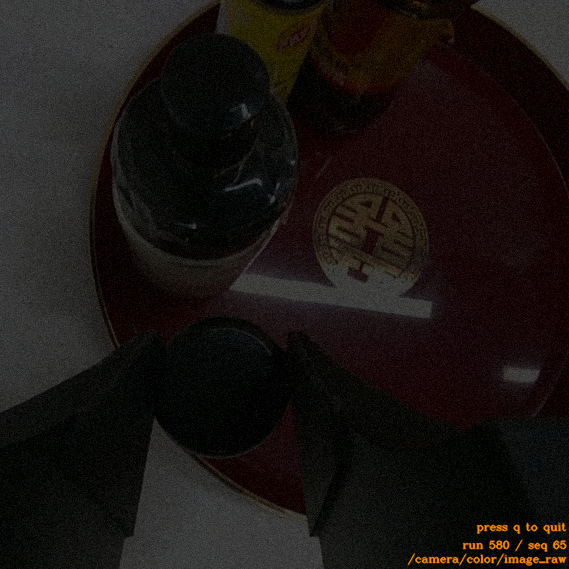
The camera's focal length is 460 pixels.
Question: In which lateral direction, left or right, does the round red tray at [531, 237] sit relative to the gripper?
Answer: right

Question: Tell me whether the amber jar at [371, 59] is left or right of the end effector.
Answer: right

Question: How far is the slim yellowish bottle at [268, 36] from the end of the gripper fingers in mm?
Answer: 114

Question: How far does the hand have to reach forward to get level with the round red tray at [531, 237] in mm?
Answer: 120

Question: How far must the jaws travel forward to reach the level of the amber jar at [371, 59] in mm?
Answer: 123

